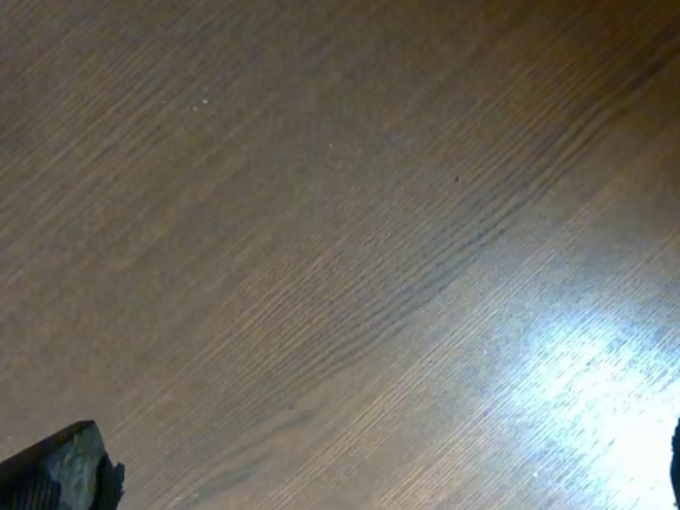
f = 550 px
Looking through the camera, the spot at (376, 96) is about 12.3 inches away.
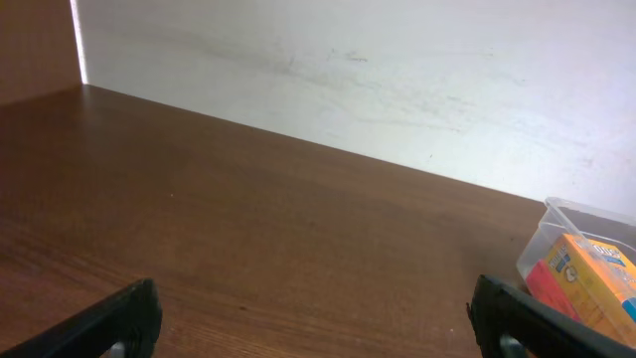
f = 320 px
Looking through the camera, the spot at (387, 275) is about 14.2 inches away.
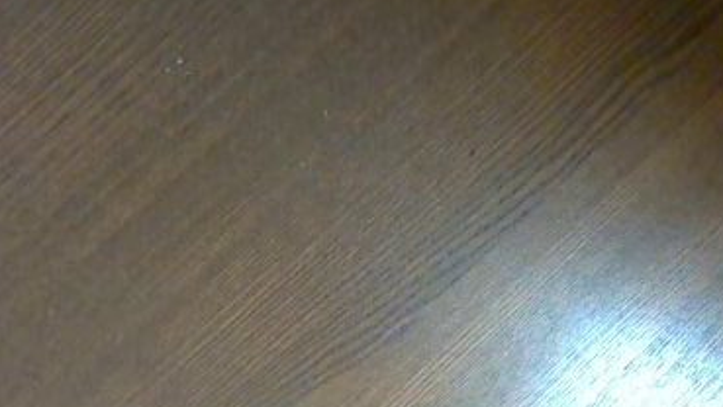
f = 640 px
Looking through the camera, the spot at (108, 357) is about 12.0 inches away.
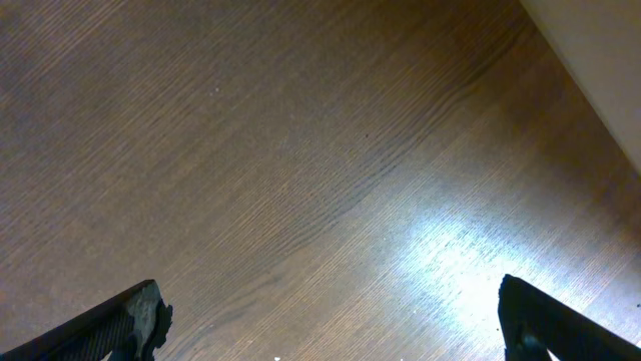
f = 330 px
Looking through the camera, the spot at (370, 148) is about 12.8 inches away.
